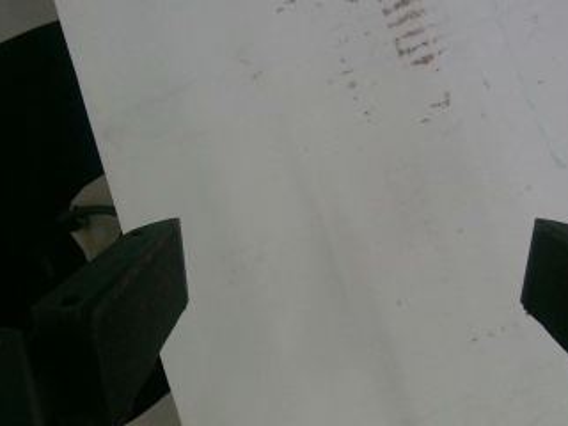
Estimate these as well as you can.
Question: Report the point-to-point distance between the spot at pixel column 213, row 368 and the white sheet @ column 341, row 178.
A) 0.158 meters
B) 0.093 meters
Answer: A

Question: the depth at the white sheet @ column 341, row 178?
A) 0.528 meters
B) 0.269 meters
C) 0.070 meters
D) 0.137 meters
Answer: B

Question: Tell me how far into the scene the spot at pixel column 229, row 362 sits, measured from the camera.
A) 0.268 meters
B) 0.148 meters
Answer: A

Question: Along the viewing direction, how far away is the spot at pixel column 563, row 43?
A) 0.133 meters
B) 0.262 meters
Answer: B

Question: camera to the spot at pixel column 402, row 370 distance pls
A) 0.257 meters
B) 0.121 meters
Answer: A

